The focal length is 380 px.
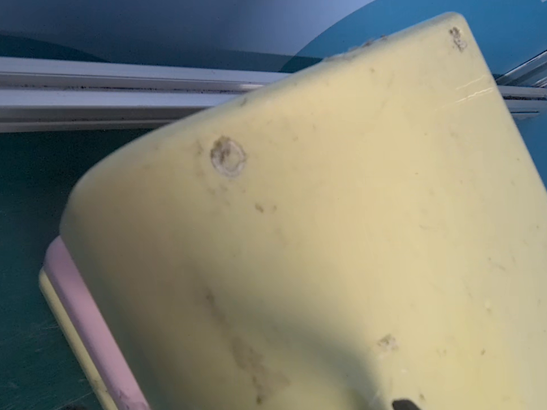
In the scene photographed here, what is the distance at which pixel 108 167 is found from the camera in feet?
0.26

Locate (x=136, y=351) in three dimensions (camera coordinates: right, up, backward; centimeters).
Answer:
(-3.1, -3.1, -8.7)

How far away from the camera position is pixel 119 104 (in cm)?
23.3

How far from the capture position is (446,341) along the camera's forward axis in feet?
0.41

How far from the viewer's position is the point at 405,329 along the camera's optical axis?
11.4 centimetres

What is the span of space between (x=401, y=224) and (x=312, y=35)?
0.26m

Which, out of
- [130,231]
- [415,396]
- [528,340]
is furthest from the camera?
[528,340]

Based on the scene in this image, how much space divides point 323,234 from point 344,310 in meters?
0.02

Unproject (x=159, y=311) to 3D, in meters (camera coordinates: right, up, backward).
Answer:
(-0.025, -0.021, -0.082)

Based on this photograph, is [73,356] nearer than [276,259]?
No

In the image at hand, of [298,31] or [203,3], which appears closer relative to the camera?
[203,3]

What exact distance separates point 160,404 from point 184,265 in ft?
0.11

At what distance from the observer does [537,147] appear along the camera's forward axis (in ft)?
2.05

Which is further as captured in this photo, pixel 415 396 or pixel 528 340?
pixel 528 340

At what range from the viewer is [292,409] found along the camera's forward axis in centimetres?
8.9

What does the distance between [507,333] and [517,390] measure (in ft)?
0.06

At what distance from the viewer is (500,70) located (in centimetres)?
56.6

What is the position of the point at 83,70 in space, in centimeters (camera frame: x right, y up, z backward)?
(-11.5, 7.6, -21.5)

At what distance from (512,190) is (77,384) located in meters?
0.28

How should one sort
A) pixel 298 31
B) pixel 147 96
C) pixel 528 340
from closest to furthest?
pixel 528 340, pixel 147 96, pixel 298 31

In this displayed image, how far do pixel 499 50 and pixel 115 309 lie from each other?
1.820ft

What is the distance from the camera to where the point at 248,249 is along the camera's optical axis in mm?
87

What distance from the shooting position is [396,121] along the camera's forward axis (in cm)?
13.1
